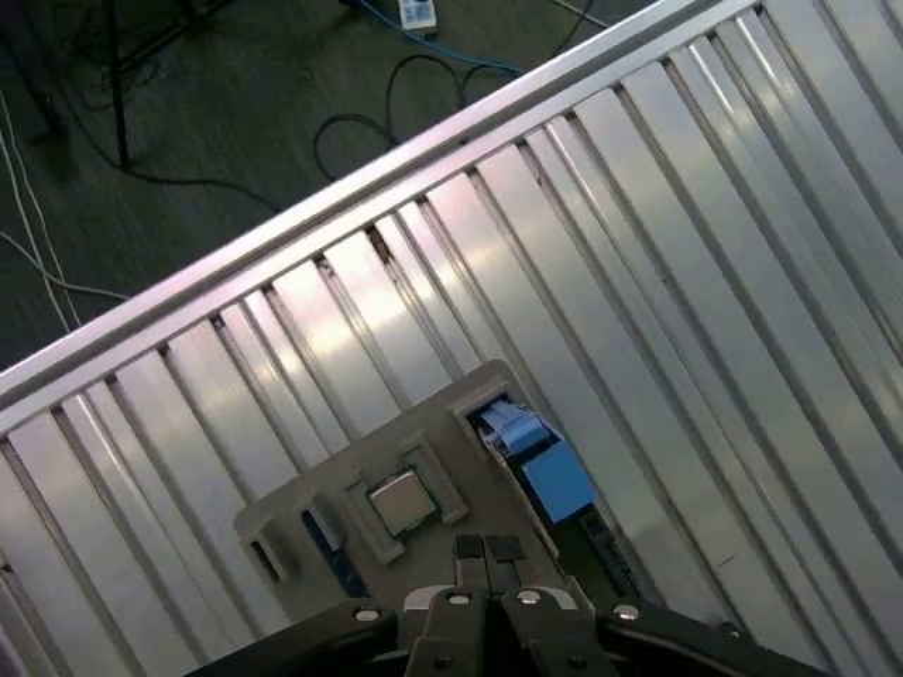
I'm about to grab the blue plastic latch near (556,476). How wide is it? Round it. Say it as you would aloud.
two centimetres
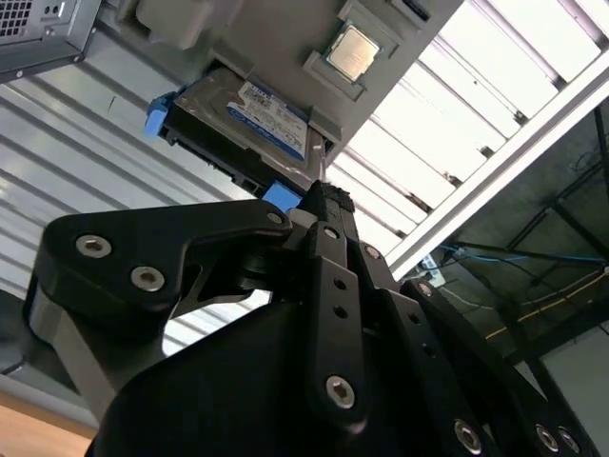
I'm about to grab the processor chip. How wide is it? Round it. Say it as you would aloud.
three centimetres
